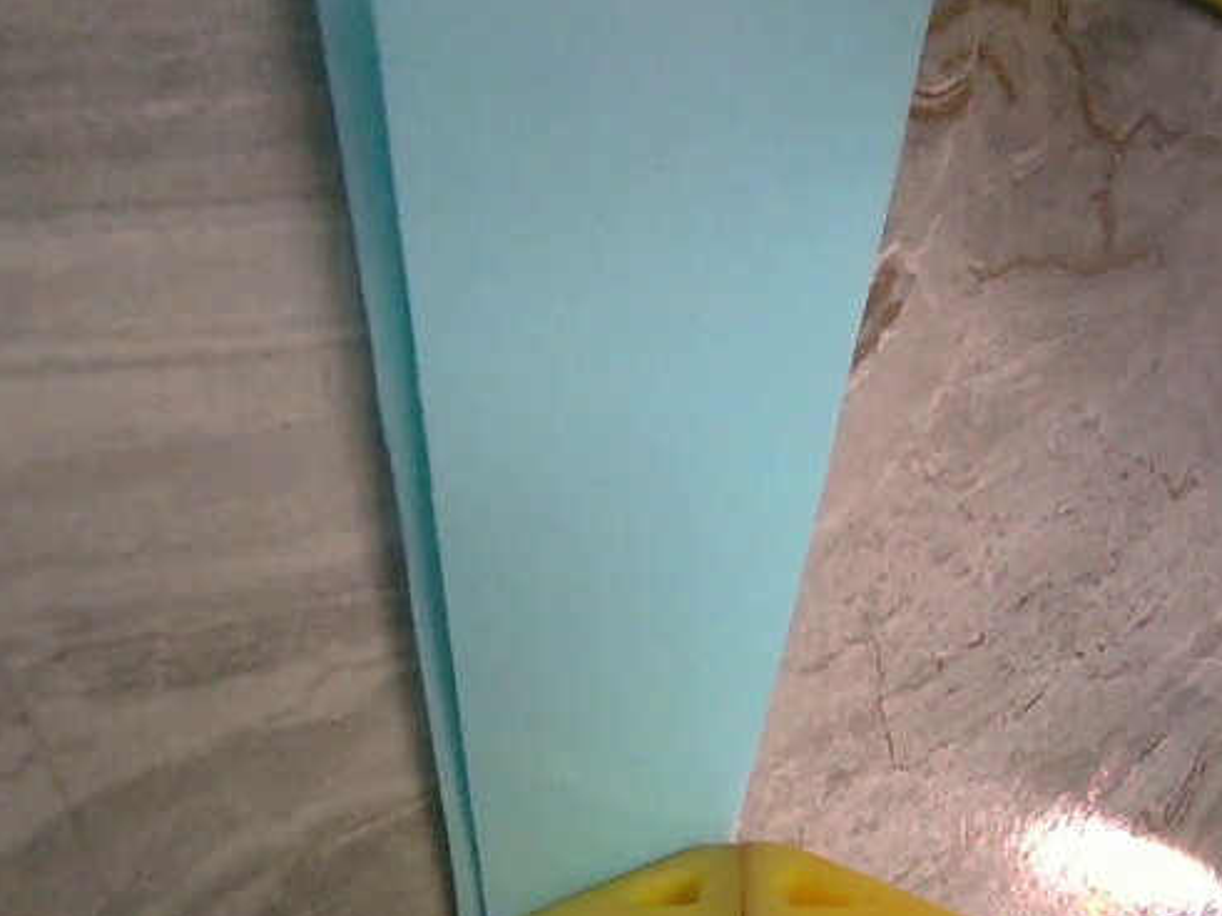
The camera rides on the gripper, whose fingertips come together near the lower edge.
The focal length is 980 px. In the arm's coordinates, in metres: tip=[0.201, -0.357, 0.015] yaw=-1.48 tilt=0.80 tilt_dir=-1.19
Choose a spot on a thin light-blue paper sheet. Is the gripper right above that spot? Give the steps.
Thin light-blue paper sheet: at (638, 309)
Spot straight below the gripper: (716, 890)
Offset right in the picture ≈ -0.009 m
Offset up in the picture ≈ 0.055 m
Picture right, in the arm's axes = (cos(yaw), sin(yaw)) = (cos(-1.48), sin(-1.48)) = (0.091, -0.996)
Picture up, in the arm's axes = (-sin(yaw), cos(yaw)) = (0.996, 0.091)
Move = offset right · picture right + offset up · picture up = -0.009 · (0.091, -0.996) + 0.055 · (0.996, 0.091) = (0.054, 0.014) m
New position = tip + move = (0.201, -0.357) + (0.054, 0.014) = (0.255, -0.343) m
Length of the move = √(0.054² + 0.014²) = 0.056 m
Lined up (within 0.02 m)? 0.056 ≥ 0.02, so no
